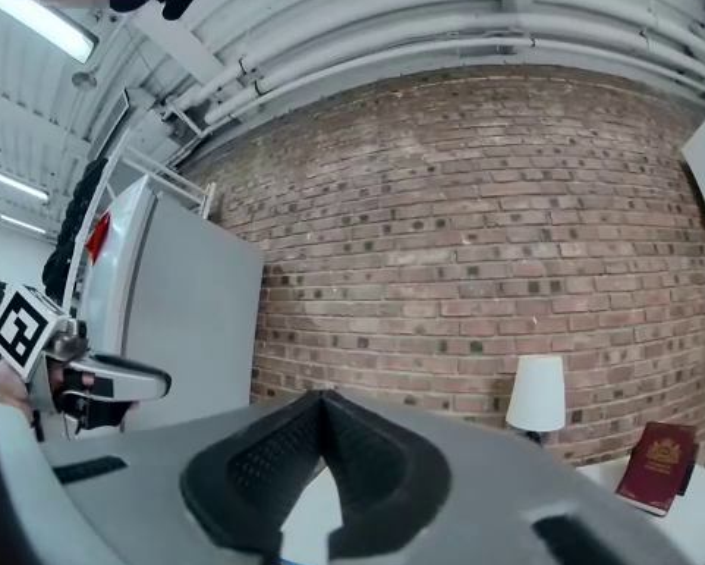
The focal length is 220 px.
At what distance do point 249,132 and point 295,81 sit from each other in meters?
0.557

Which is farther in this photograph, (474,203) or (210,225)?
(474,203)

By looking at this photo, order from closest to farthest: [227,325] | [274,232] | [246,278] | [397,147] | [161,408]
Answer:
[161,408], [227,325], [246,278], [397,147], [274,232]

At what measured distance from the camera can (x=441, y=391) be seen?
63.8cm

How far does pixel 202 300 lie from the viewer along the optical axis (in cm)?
58.7

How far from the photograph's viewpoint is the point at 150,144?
121.9 cm

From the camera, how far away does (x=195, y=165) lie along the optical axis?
1.507 m

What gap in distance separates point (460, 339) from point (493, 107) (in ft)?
3.341

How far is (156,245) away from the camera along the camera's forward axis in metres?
0.437

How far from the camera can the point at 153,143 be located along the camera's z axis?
1217 mm

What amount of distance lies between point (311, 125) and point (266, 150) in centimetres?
32.1

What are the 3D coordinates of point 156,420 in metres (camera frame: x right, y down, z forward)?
(-0.506, 0.371, 0.392)

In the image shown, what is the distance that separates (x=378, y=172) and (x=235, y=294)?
29.67 inches

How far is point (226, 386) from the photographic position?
65.7 centimetres

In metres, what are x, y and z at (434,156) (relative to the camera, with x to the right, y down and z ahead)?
(0.343, -0.508, 0.819)

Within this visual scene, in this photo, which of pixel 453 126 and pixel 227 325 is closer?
pixel 227 325

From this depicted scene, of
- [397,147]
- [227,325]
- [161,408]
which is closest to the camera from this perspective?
[161,408]

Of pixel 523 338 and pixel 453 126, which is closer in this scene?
pixel 523 338

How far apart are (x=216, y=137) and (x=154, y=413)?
6.625ft

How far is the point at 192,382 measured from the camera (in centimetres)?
52.7

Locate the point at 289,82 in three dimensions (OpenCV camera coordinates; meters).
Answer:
(-0.320, -1.130, 0.963)

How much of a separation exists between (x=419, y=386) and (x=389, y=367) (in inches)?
4.54

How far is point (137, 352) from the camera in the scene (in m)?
0.375
